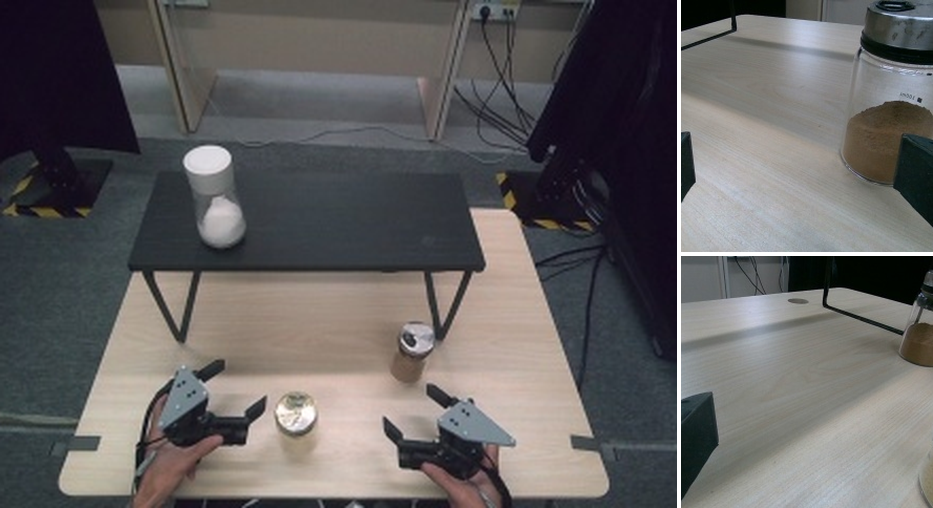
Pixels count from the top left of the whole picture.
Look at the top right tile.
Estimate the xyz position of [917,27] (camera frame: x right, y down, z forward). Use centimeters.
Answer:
(4.8, -4.3, 10.8)

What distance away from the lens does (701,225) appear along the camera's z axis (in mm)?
134

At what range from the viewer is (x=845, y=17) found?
1.670 m

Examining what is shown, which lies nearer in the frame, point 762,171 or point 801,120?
point 762,171

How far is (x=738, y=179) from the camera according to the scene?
0.165 meters

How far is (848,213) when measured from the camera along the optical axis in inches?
5.92

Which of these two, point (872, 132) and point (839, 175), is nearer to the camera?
point (872, 132)

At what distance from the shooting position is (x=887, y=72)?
0.125 meters

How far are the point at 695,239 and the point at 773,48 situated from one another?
1.121ft

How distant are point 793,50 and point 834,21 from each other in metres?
1.481

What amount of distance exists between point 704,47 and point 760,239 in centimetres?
38.8

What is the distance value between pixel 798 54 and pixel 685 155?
0.330 metres

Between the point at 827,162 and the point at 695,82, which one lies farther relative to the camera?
the point at 695,82

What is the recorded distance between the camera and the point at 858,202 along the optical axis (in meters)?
0.157

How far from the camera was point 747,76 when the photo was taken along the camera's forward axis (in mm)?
309

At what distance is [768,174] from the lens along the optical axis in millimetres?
171

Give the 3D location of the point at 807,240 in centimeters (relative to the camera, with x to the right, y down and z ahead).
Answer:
(0.0, 6.7, 13.3)

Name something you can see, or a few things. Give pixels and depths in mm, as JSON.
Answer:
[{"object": "brown jar", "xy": [906, 105], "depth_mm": 130}]
